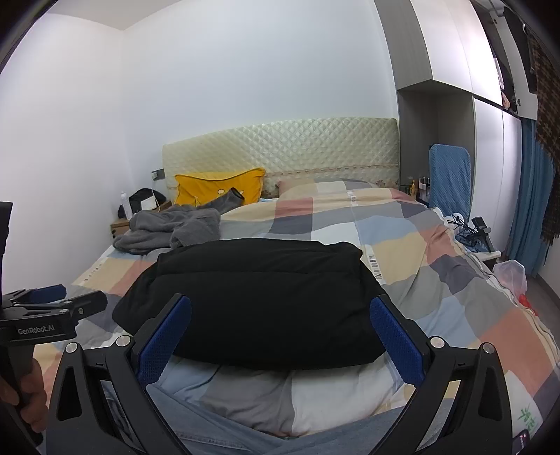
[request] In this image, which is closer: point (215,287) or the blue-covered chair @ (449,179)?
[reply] point (215,287)
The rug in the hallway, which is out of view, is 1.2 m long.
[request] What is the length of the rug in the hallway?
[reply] The hallway rug is 1.2 m long.
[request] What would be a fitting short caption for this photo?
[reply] Black pillow on a patchwork-patterned bed
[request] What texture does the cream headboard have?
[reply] Quilted, with a diamond-like pattern
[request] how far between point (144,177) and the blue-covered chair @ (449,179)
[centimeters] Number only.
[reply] 229.4
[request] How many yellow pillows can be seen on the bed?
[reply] One
